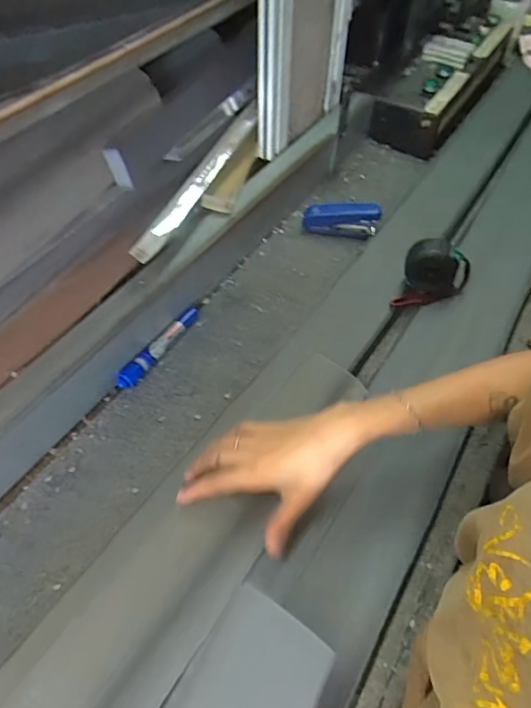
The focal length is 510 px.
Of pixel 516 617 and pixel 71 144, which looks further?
pixel 71 144

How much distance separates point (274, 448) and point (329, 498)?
8.1cm

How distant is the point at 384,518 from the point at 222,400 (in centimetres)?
21.6

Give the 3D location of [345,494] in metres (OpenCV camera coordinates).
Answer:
(0.075, 0.133, 0.478)

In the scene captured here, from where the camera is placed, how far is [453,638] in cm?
29.3

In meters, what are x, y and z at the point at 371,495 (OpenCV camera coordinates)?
(0.101, 0.136, 0.485)

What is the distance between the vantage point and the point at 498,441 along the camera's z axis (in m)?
0.54

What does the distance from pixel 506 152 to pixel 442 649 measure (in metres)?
0.91

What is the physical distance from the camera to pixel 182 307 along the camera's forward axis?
66.9cm

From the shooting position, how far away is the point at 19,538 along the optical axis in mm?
479

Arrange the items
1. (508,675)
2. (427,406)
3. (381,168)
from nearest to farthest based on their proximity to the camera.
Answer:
(508,675) < (427,406) < (381,168)

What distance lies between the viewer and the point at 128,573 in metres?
0.43

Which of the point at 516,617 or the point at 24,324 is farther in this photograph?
the point at 24,324

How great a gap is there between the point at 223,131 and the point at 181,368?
1.066 ft

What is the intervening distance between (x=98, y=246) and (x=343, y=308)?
1.016ft

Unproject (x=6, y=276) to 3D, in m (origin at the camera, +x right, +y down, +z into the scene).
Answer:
(-0.260, -0.078, 0.510)

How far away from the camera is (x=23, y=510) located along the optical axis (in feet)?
1.64

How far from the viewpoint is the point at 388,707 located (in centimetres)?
40.2

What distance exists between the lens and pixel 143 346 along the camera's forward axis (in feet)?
2.02

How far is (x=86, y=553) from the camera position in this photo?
0.47 metres

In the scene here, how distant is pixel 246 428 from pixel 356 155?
63.4 cm

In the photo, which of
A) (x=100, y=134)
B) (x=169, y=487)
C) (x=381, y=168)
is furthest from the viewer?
(x=381, y=168)

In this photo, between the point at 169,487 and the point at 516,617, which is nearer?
the point at 516,617
